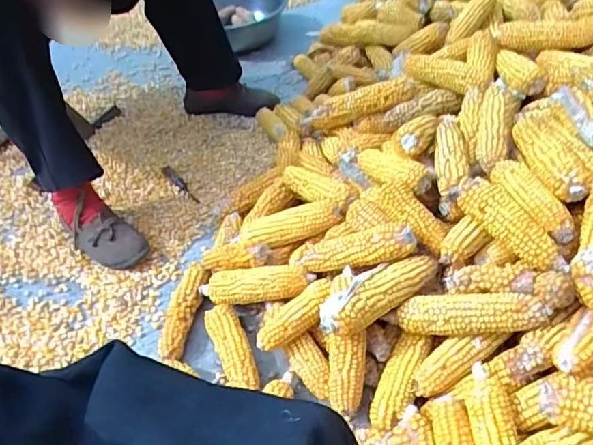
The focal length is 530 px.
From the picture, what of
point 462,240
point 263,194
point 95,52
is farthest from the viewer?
point 95,52

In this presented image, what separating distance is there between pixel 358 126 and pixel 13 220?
76.1cm

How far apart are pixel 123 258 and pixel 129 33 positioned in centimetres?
110.8

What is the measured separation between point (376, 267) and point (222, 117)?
74.2cm

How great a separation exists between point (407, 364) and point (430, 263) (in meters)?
0.14

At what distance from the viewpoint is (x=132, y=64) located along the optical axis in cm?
164.3

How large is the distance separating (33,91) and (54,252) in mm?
346

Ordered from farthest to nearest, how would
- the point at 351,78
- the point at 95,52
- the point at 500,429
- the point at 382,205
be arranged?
the point at 95,52, the point at 351,78, the point at 382,205, the point at 500,429

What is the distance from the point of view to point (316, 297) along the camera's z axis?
0.74 m

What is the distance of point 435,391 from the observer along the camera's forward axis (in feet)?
2.17

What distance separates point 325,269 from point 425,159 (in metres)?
0.24

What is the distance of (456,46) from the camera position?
3.350 ft

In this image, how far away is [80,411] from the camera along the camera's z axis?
22.2cm

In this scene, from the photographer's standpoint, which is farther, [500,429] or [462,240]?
[462,240]

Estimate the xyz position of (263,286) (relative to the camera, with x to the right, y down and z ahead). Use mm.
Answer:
(-51, 96, 794)

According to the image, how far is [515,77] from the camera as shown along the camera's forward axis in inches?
35.68

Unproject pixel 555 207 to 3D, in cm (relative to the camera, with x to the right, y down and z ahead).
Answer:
(33.1, -2.0, 67.1)

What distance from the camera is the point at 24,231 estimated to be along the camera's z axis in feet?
3.58

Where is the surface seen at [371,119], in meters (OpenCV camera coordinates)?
(0.134, -0.184, 0.940)

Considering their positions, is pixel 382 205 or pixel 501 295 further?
pixel 382 205

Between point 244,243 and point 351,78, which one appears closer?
point 244,243

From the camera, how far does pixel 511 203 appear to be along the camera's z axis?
66.9cm

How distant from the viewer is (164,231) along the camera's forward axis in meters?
1.03
